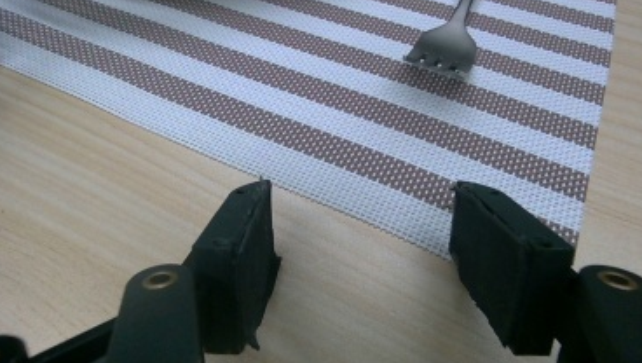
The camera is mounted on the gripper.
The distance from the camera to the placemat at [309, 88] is 6 in.
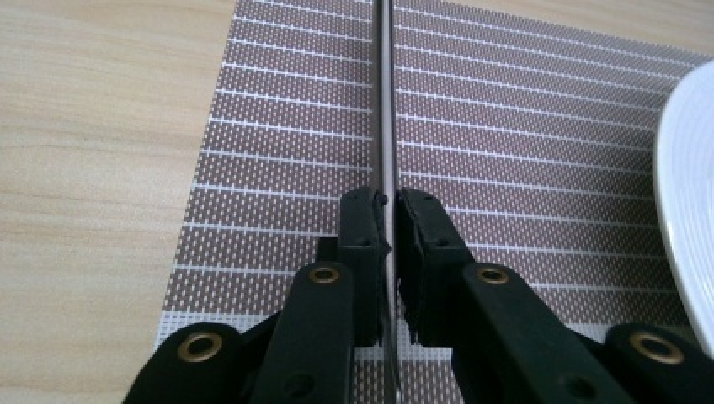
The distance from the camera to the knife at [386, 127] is 4 in.
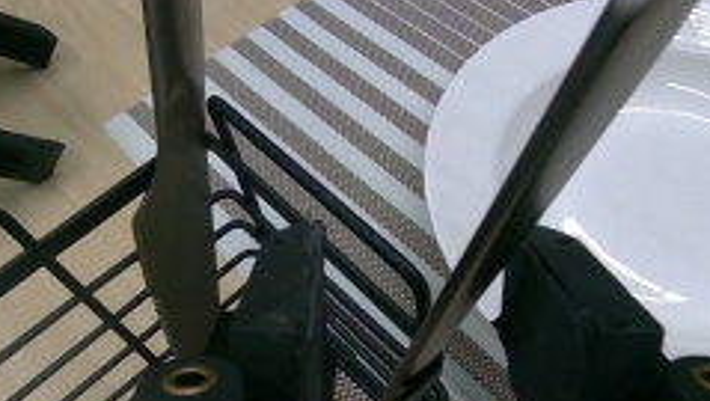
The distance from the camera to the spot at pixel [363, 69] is 14 in.
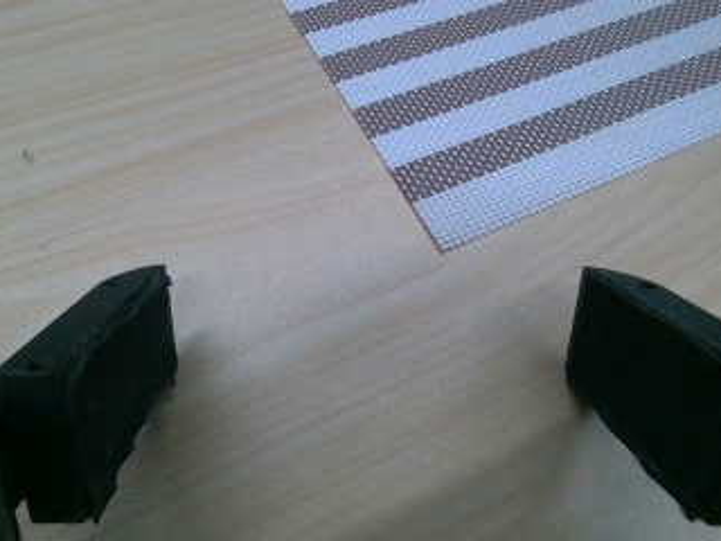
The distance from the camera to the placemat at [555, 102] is 6 in.
